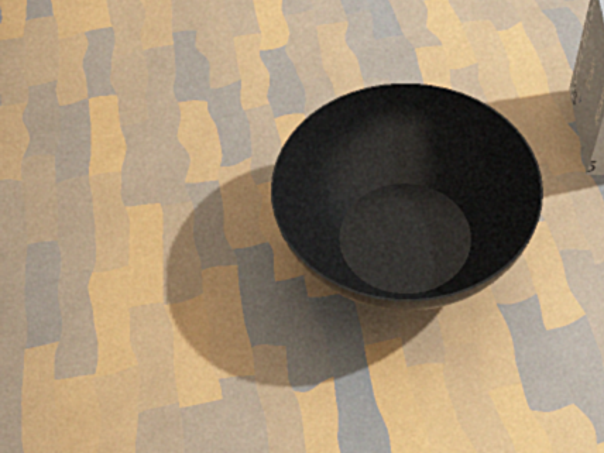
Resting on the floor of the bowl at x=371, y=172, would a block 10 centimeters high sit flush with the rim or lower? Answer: No.
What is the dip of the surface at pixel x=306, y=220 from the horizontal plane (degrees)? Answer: 51 deg.
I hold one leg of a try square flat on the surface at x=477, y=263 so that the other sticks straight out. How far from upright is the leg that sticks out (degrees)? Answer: 45 deg.
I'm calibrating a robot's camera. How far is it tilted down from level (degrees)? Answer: 56 deg.
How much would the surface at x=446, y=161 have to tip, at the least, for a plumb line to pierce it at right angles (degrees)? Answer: 48 deg.
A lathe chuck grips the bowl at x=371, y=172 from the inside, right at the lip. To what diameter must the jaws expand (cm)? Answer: 15 centimeters.
